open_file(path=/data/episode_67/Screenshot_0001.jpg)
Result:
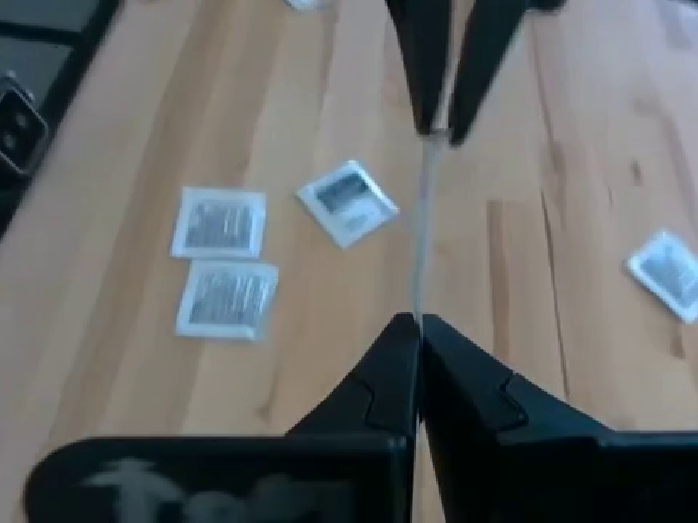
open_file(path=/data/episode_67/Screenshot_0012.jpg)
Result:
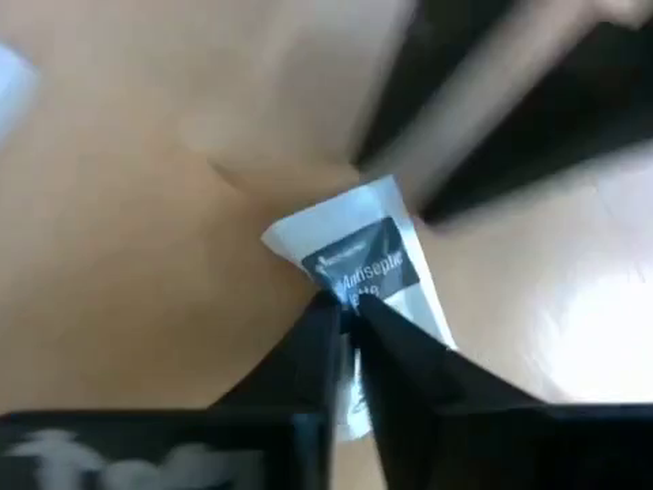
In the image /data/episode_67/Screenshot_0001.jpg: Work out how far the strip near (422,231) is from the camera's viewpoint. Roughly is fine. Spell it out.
thirty-three centimetres

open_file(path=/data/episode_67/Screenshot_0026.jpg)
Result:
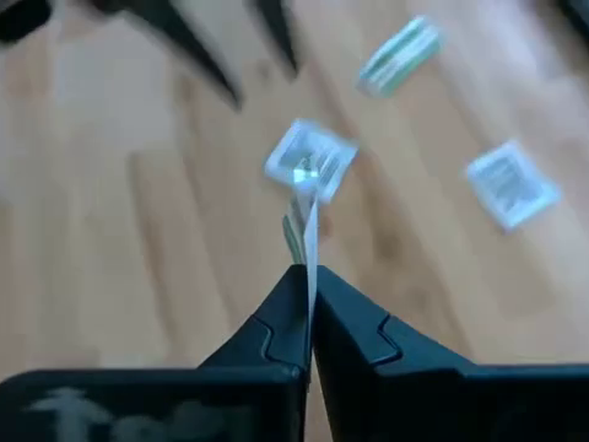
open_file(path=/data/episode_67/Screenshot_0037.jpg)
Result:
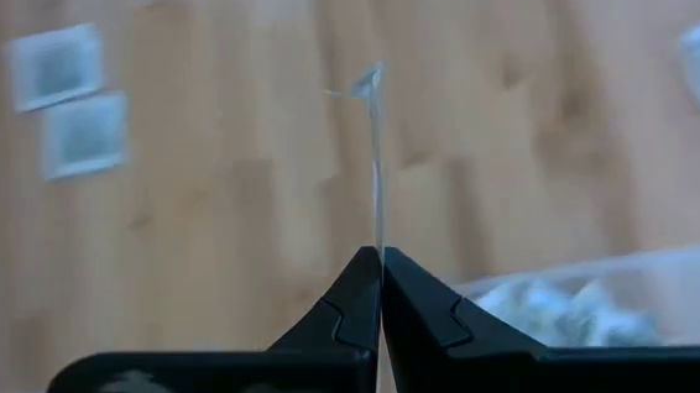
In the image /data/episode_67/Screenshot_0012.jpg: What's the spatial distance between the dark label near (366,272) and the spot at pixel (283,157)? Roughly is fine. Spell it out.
four centimetres

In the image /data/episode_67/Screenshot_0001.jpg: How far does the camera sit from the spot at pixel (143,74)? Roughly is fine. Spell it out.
thirty-nine centimetres

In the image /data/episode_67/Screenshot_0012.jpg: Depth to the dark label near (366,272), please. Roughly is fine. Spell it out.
eleven centimetres

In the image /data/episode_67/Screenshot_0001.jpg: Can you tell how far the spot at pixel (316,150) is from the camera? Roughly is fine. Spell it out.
thirty-six centimetres

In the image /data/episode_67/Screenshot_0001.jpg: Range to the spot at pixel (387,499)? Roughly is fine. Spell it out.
three centimetres

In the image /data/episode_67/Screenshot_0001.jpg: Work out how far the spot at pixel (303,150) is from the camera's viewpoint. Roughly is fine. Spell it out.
thirty-six centimetres

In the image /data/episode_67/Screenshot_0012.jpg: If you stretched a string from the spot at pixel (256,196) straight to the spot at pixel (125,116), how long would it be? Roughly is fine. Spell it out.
three centimetres

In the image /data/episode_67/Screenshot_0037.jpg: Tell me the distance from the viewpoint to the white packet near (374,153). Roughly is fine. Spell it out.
twenty-seven centimetres

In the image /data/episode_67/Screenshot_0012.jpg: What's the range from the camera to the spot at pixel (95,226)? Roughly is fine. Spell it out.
nine centimetres

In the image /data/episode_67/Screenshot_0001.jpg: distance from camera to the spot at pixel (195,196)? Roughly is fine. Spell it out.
thirty-three centimetres

